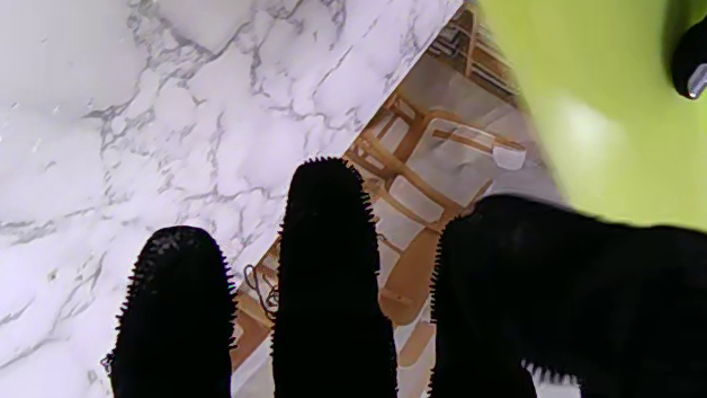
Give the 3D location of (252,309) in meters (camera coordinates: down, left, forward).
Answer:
(0.116, 0.101, 0.693)

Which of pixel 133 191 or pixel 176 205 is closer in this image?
pixel 133 191

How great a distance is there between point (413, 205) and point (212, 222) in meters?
0.435

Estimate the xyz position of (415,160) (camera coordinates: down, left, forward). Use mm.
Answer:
(-54, -90, 871)

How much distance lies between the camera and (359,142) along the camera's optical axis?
86.2 centimetres

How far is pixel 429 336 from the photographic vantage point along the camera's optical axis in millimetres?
713

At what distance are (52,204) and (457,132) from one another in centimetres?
66.3

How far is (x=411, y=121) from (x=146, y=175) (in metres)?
0.596

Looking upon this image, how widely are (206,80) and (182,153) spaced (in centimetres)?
4.4

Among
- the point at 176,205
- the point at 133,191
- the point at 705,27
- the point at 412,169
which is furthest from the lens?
the point at 412,169

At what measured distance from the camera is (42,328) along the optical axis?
33.1cm

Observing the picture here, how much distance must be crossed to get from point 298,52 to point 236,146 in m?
0.070

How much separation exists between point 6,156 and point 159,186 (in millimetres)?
105

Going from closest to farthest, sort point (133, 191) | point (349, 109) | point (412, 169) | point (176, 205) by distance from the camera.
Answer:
point (133, 191)
point (176, 205)
point (349, 109)
point (412, 169)

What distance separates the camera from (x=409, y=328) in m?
0.722

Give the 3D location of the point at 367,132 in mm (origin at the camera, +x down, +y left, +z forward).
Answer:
(-93, -23, 875)

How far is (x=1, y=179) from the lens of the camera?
10.03 inches

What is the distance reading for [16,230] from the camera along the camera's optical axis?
10.93 inches

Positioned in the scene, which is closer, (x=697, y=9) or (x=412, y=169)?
(x=697, y=9)

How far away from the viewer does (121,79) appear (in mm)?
279

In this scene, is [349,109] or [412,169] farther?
[412,169]

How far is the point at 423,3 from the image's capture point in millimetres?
565

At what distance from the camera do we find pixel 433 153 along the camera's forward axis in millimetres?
878
